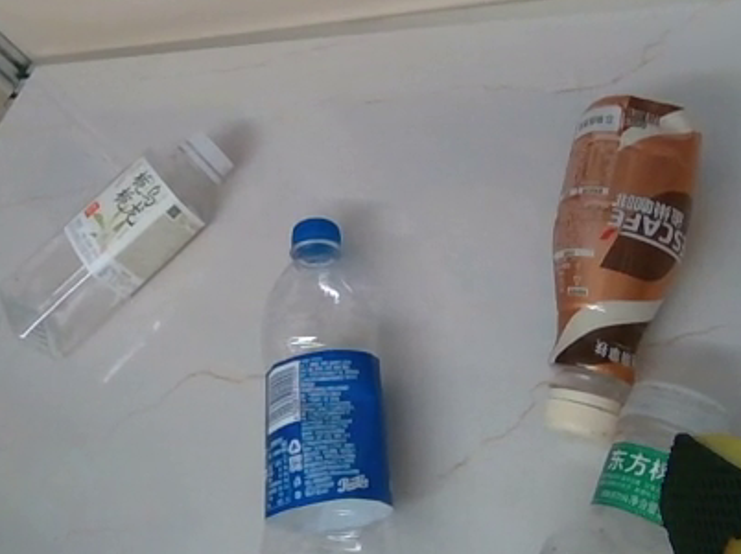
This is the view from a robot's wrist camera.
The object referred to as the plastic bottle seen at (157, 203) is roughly 194 millimeters long.
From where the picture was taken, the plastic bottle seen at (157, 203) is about 505 millimeters away.
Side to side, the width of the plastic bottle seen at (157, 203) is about 72 millimeters.
